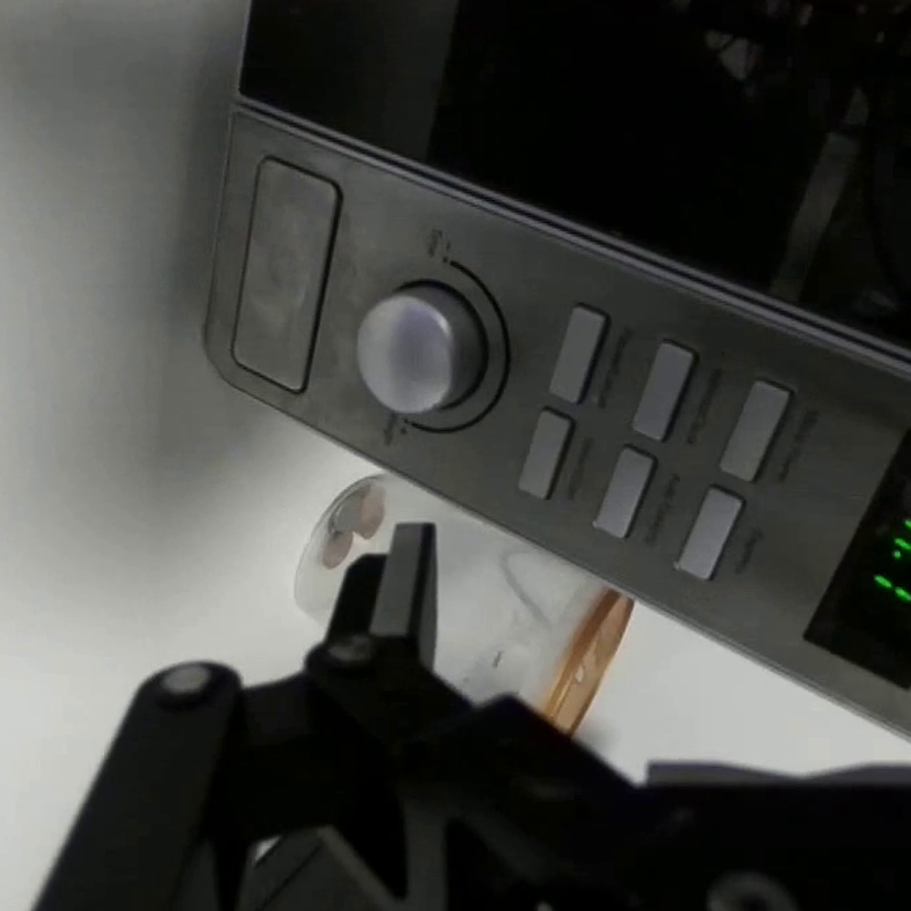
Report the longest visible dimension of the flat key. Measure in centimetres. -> 5.8
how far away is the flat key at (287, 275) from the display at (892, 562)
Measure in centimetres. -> 16.5
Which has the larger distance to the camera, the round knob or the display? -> round knob
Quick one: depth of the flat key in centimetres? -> 26.2
